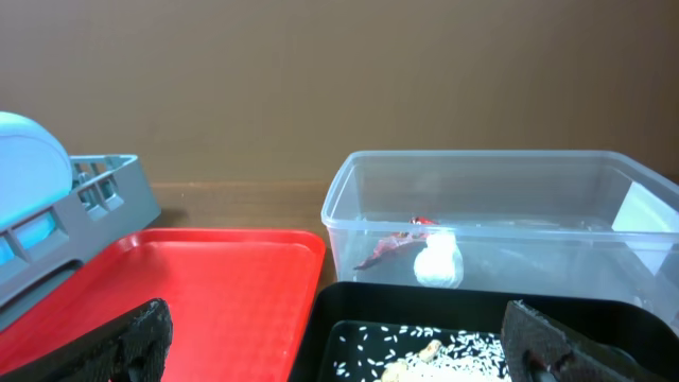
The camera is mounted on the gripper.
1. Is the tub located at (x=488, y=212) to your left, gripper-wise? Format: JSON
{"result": false}
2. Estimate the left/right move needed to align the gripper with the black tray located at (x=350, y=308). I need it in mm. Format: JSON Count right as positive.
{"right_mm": 13}
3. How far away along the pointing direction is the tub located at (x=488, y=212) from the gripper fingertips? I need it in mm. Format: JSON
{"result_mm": 332}
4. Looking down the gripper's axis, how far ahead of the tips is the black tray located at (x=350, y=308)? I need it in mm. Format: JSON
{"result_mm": 181}
